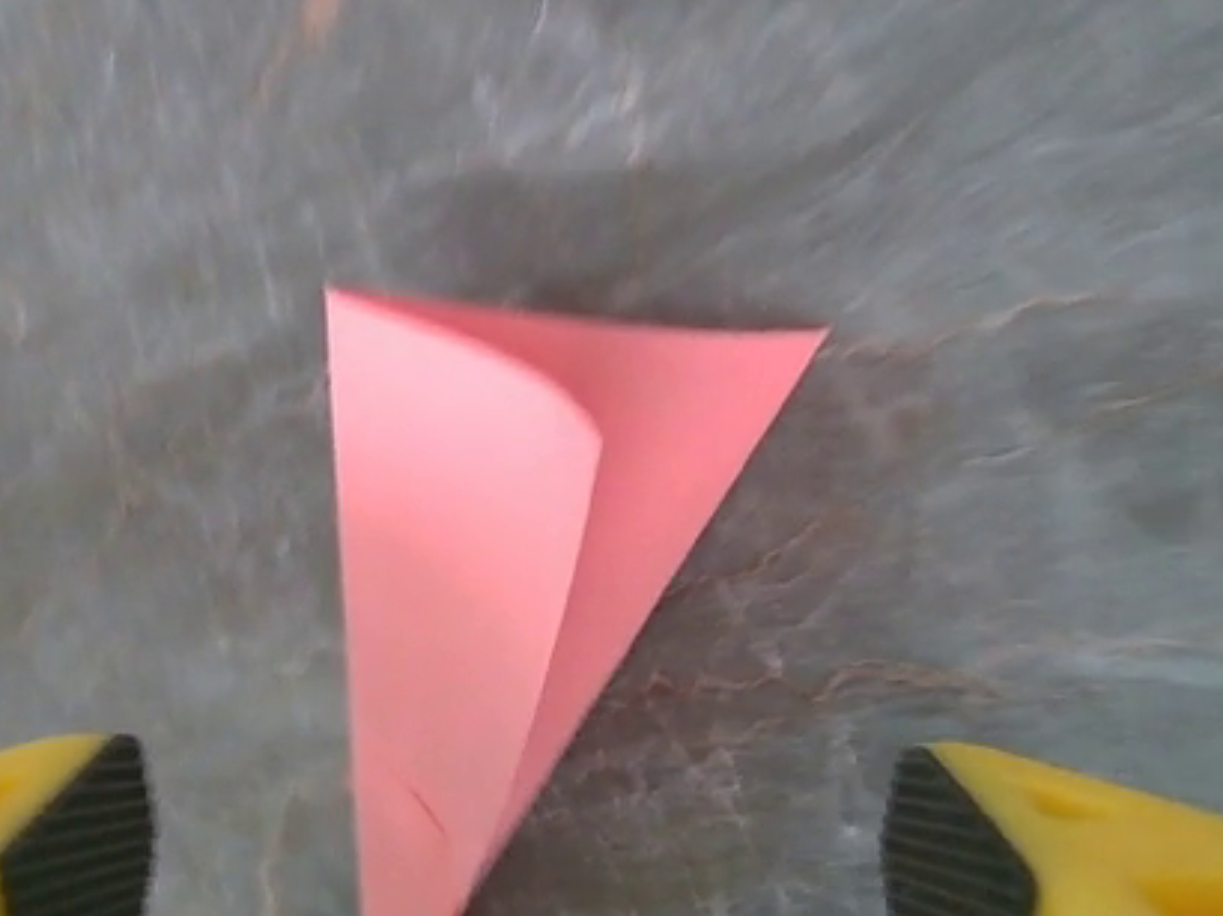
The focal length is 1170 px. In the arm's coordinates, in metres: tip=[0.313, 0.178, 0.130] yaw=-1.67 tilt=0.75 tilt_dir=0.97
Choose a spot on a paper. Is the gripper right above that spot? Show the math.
Paper: at (535, 463)
Where the gripper would land: (989, 504)
Error right in the image: about -0.085 m
Error up in the image: about -0.003 m
Image right, in the arm's axes = (cos(yaw), sin(yaw)) = (cos(-1.67), sin(-1.67)) = (-0.099, -0.995)
Image up, in the arm's axes = (-sin(yaw), cos(yaw)) = (0.995, -0.099)
Move = error right * image right + error up * image up = -0.085 * (-0.099, -0.995) + (-0.003) * (0.995, -0.099) = (0.005, 0.085) m
Target = tip + move = (0.313, 0.178) + (0.005, 0.085) = (0.318, 0.263) m
Distance to move = sqrt(0.005^2 + 0.085^2) = 0.085 m
Lined up (within 0.02 m)? 0.085 >= 0.02, so no
